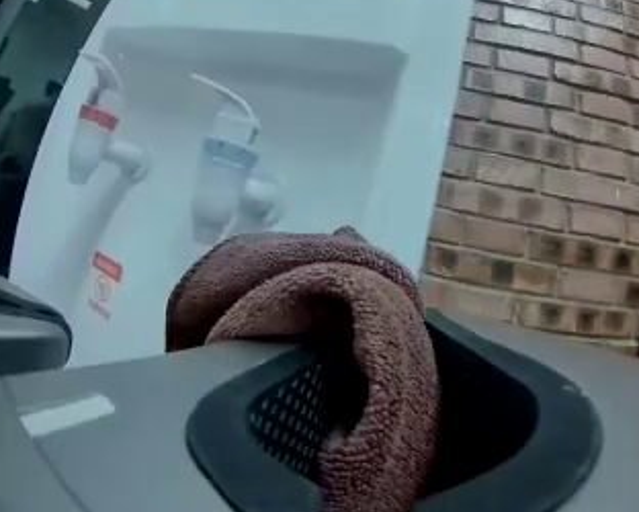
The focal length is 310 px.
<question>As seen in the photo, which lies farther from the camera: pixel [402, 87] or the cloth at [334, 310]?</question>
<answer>pixel [402, 87]</answer>
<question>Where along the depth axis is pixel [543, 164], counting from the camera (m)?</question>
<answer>roughly 0.444 meters</answer>
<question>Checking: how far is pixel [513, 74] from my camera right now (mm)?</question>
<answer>roughly 447 millimeters</answer>
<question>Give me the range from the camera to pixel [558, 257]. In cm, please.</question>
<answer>roughly 44.8 centimeters</answer>
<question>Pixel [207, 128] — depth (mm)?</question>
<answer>roughly 193 millimeters</answer>
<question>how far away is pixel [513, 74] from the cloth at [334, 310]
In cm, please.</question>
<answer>roughly 61.9 centimeters</answer>
